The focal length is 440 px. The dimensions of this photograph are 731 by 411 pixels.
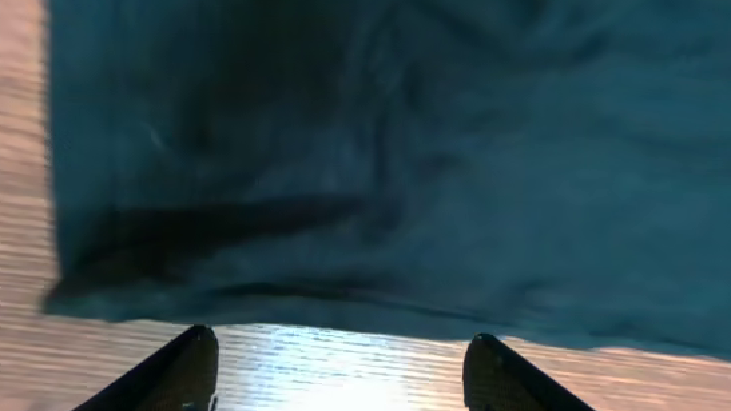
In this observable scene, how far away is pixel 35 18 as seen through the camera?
120mm

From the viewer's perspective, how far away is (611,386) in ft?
0.620

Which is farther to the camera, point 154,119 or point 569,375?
point 569,375

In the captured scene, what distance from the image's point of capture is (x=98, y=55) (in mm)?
126

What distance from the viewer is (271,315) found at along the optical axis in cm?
16.0

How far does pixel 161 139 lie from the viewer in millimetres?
136

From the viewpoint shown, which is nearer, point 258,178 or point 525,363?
point 525,363

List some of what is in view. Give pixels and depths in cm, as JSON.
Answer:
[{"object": "table", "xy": [330, 382], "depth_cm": 17.2}, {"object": "shirt", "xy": [422, 130], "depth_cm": 14.4}]

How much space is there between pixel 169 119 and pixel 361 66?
0.208 ft

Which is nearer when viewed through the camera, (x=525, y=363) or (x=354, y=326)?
(x=525, y=363)

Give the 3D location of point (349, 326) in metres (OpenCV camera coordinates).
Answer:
(-0.006, 0.046, 0.165)

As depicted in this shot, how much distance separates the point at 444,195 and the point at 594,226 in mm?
58

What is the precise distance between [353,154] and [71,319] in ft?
0.386

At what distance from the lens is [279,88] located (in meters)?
0.135

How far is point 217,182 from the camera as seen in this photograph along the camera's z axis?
142mm

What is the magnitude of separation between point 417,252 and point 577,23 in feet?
0.301

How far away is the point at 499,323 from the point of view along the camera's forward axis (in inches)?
6.73

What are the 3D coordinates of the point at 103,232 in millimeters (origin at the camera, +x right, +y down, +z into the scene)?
(-89, 9, 143)
